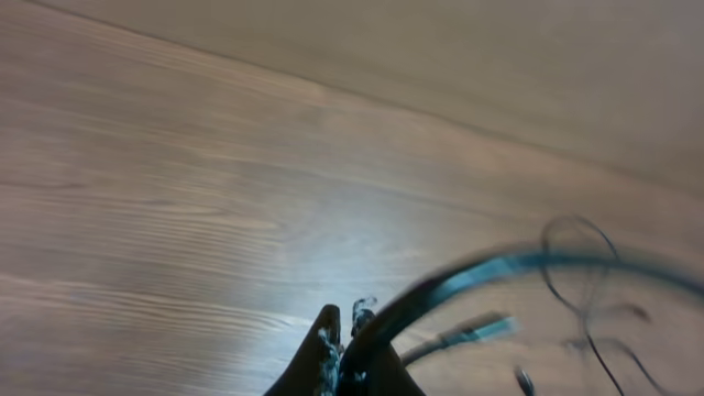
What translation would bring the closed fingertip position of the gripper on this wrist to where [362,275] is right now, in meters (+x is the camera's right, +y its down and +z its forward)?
(0.015, 0.079, 0.431)

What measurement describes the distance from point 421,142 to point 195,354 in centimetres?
47.3

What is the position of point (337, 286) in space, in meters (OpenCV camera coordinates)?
(-0.023, 0.125, 0.511)

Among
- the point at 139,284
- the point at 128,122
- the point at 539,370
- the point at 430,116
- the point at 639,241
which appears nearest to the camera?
the point at 139,284

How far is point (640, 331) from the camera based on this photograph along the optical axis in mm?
636

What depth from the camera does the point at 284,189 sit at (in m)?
0.535

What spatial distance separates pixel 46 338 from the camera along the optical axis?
400 millimetres

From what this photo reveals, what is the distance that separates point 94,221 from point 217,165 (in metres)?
0.167

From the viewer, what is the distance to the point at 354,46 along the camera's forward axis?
53.0 centimetres

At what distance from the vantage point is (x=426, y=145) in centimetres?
63.5

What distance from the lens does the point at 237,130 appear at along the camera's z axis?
1.785ft

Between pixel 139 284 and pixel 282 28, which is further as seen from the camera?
pixel 282 28

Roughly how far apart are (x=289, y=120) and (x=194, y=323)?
1.070 ft

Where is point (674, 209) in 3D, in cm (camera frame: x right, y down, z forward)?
(69.8, 2.4, 76.7)

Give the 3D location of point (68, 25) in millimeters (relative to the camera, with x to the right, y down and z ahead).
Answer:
(-420, -255, 522)

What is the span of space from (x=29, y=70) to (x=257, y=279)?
426 millimetres

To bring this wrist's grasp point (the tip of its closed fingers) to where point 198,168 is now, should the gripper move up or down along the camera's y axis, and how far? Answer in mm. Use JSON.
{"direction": "up", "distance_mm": 76}

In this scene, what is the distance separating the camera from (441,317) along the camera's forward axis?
0.539 metres

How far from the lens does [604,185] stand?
73.0 centimetres

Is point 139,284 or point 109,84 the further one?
point 109,84

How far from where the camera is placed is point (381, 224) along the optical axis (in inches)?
22.07

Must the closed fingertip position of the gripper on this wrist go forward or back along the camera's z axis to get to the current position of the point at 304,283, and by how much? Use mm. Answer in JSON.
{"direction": "forward", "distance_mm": 404}

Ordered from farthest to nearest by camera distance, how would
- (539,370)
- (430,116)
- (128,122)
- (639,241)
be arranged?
1. (639,241)
2. (430,116)
3. (539,370)
4. (128,122)

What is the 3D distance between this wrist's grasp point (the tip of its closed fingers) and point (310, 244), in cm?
42.9

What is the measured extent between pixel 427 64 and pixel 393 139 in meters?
0.134

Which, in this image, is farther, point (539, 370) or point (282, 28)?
point (539, 370)

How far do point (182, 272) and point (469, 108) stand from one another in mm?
525
